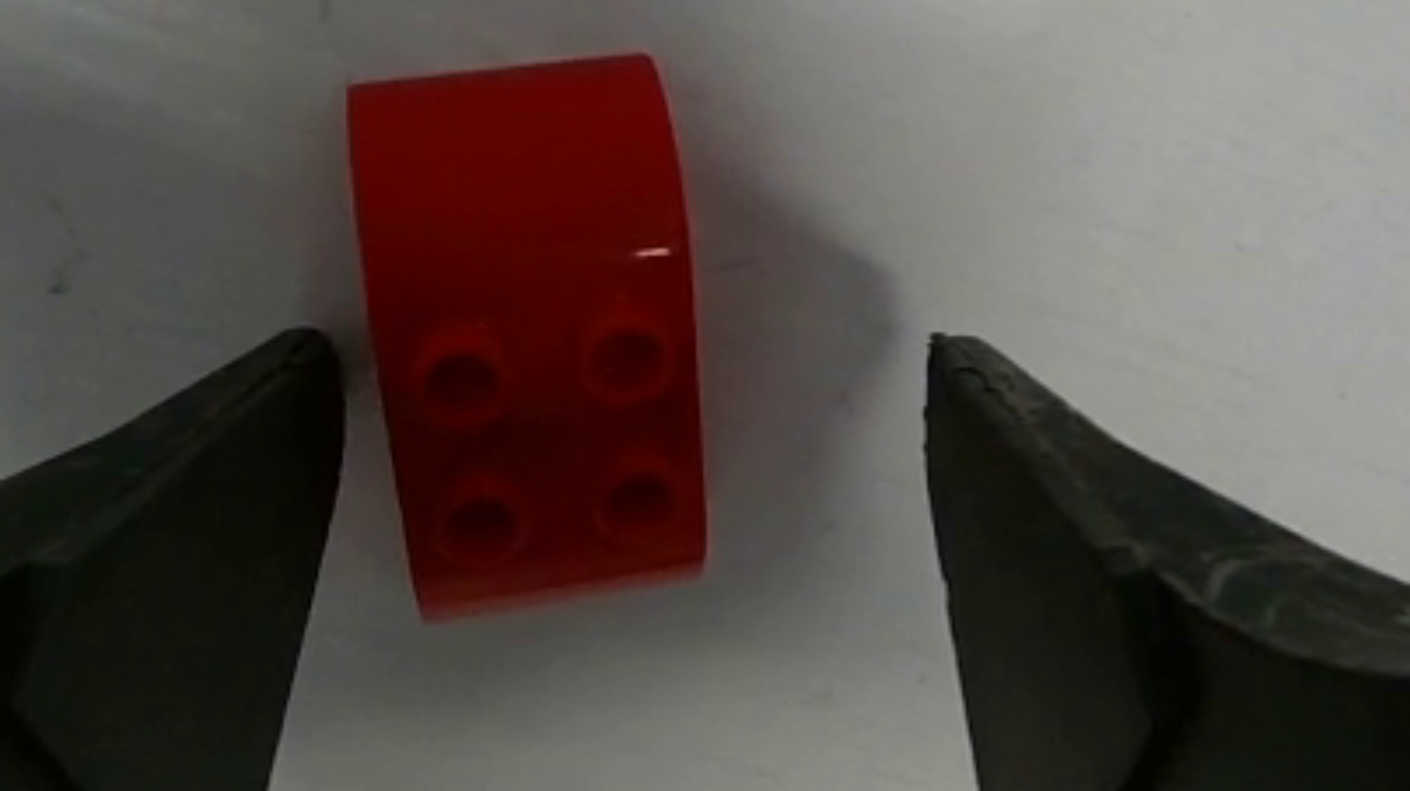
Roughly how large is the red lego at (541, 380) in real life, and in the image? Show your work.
Actual size ≈ 5.5 cm
Endpoints: (502, 70), (569, 594)
Apparent size = √((569 − 502)² + (594 − 70)²) = 528 px
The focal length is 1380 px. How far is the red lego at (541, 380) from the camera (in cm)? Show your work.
Distance from the camera = focal length × actual size / apparent size = 1380 × 5.5 / 528 = 14.4 cm
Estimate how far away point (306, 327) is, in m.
0.150
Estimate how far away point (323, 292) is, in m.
0.149
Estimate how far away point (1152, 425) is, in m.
0.176
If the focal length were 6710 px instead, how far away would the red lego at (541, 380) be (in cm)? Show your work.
Distance from the camera = focal length × actual size / apparent size = 6710 × 5.5 / 528 = 69.9 cm
